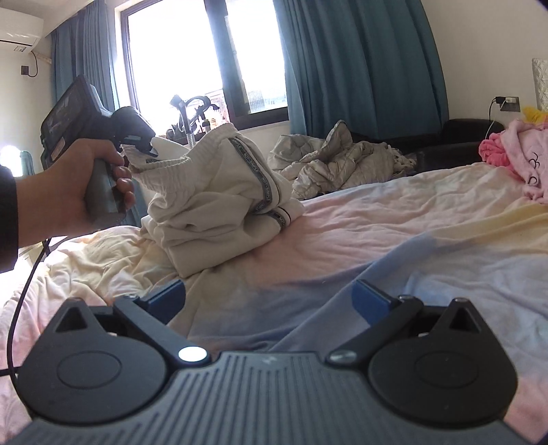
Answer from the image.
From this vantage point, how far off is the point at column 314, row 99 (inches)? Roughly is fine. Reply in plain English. The distance between the lens and the point at column 314, row 99 is 58 inches.
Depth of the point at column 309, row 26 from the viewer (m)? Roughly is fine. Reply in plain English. In this image, the depth of the point at column 309, row 26 is roughly 1.29 metres.
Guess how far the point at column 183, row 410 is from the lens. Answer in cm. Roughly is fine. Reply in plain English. Measured from the camera, the point at column 183, row 410 is 4 centimetres away.
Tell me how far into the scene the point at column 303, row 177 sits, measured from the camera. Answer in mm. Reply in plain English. The point at column 303, row 177 is at a depth of 1173 millimetres.
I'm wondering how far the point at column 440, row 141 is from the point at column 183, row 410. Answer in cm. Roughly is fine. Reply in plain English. The vector from the point at column 183, row 410 to the point at column 440, row 141 has a length of 206 centimetres.
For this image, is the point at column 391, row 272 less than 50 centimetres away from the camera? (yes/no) yes
